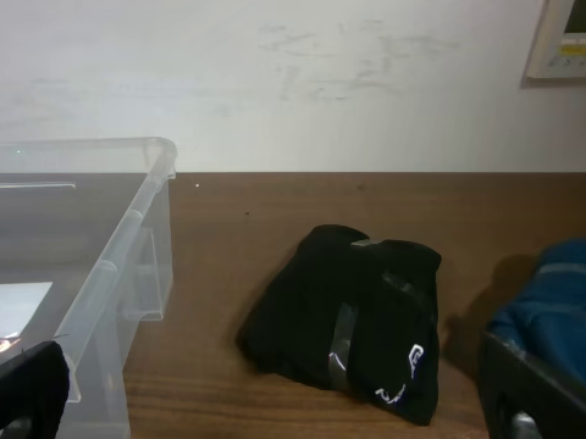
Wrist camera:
<question>Turning the image 90 degrees counterclockwise, in which half would the blue garment @ (573,318) land, top or bottom?</question>
<answer>top</answer>
<question>Would cropping away the right half of this picture keep the part of the container @ (20,229) in view?</question>
<answer>yes</answer>
<question>Is the claim 'the blue garment @ (573,318) is not on the left side of the photo' correct?</question>
<answer>yes</answer>
